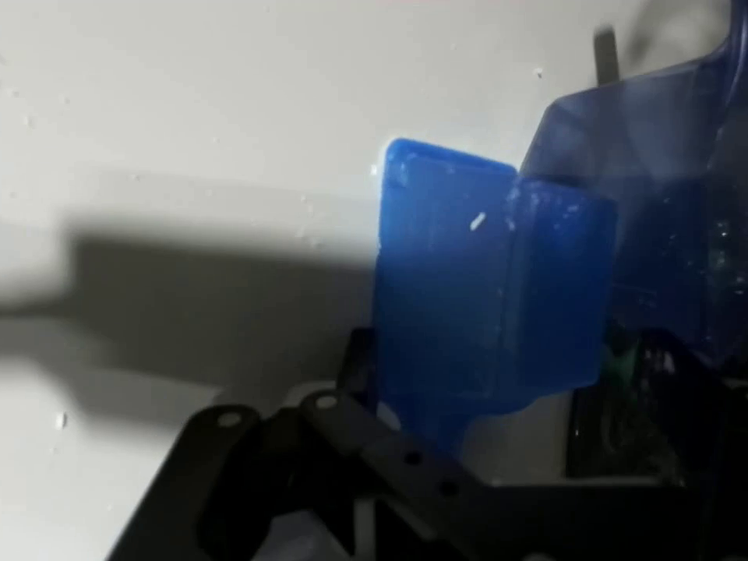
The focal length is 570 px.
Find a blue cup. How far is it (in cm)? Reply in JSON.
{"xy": [479, 289], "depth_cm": 15.1}
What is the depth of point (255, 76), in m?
0.133
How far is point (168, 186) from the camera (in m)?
0.122
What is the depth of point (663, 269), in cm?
18.5
